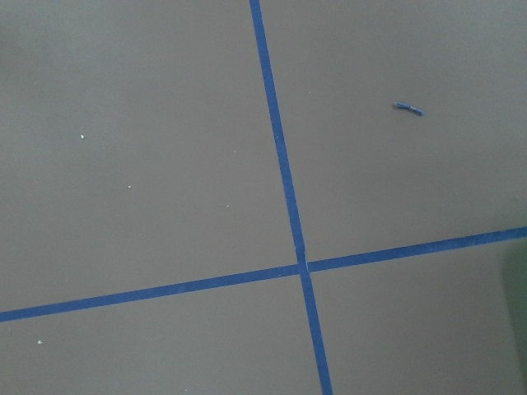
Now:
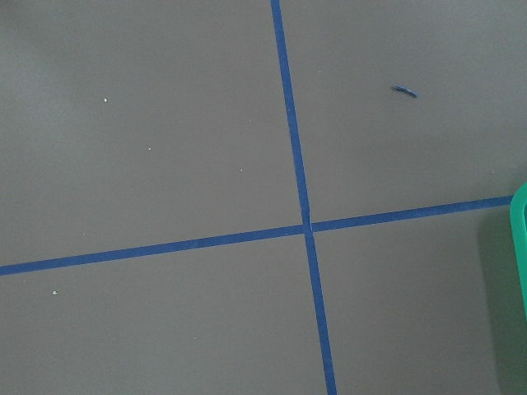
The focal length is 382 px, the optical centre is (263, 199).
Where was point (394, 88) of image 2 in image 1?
[396, 106]
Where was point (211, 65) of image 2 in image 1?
[191, 92]
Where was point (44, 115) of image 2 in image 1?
[22, 156]
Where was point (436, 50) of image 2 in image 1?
[444, 59]
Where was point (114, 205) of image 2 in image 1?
[96, 248]
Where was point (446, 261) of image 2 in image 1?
[465, 302]
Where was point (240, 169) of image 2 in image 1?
[227, 205]
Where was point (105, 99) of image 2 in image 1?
[82, 136]
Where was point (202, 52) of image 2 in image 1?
[181, 78]
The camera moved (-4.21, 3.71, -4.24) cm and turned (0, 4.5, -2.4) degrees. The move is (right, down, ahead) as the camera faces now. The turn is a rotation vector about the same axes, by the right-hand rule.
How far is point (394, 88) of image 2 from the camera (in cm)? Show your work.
Same point in image 1: (396, 106)
Lens distortion: small
Corrected for the turn = (396, 106) rotated by (0, -4.5, 2.4) degrees = (367, 113)
Parallax in x = 367 - 394 = -27 px
Pixels from centre = 367 - 263 = 104 px
Depth = (focal length * move right - pixels from centre * move ahead) / parallax = (382 * (-4.21) - 104 * (-4.24)) / (-27) = (-1608.22 - (-440.96)) / (-27) = -1167.26 / (-27) = 43.2 cm
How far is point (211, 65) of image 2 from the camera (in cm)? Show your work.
Same point in image 1: (191, 92)
Lens distortion: small
Corrected for the turn = (191, 92) rotated by (0, -4.5, 2.4) degrees = (164, 86)
Parallax in x = 164 - 211 = -47 px
Pixels from centre = 164 - 263 = -99 px
Depth = (focal length * move right - pixels from centre * move ahead) / parallax = (382 * (-4.21) - (-99) * (-4.24)) / (-47) = (-1608.22 - 419.76) / (-47) = -2027.98 / (-47) = 43.1 cm
